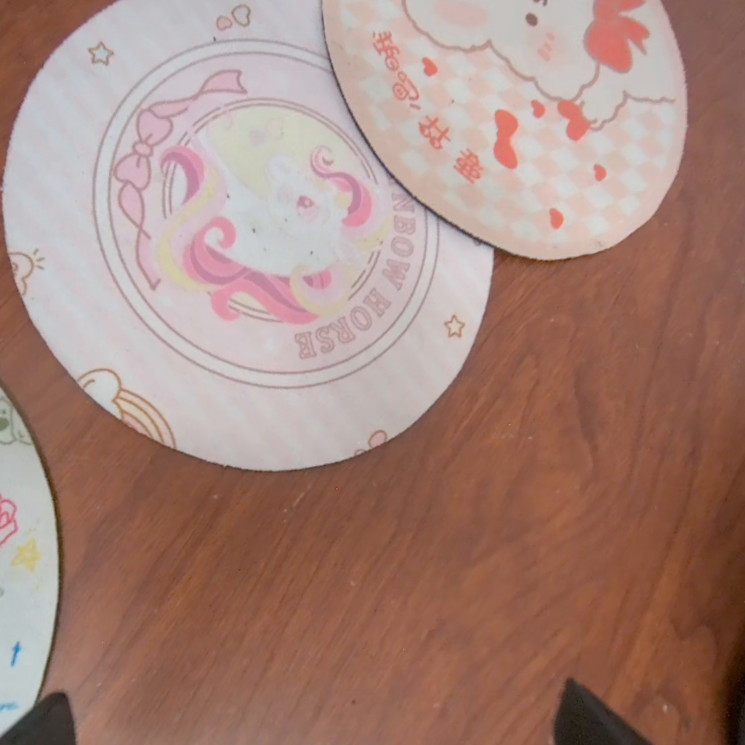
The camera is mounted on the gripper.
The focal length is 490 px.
For alignment with the alpaca coaster at (516, 97), the direction of travel is right.
Ignoring sideways offset, the alpaca coaster at (516, 97) is ahead of the fingertips along the approach axis by 181 millimeters.
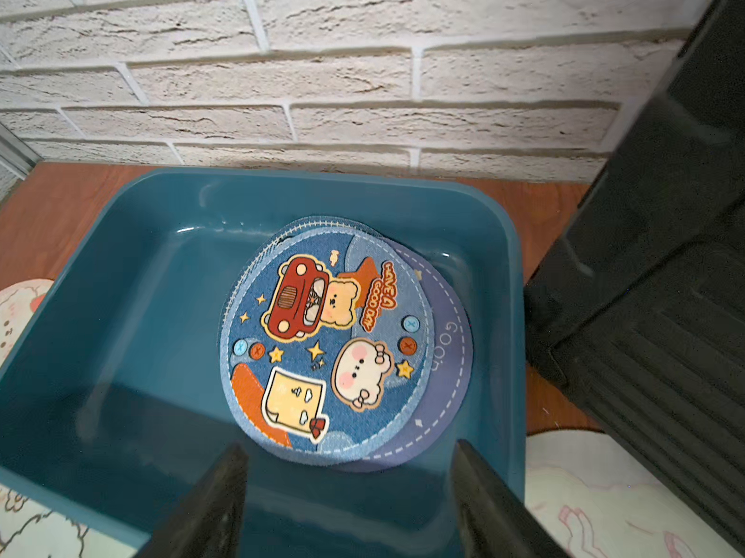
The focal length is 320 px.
For alignment with the purple coaster at (452, 361), the direction of travel is right.
Ignoring sideways offset, the purple coaster at (452, 361) is ahead of the fingertips along the approach axis by 128 millimeters.
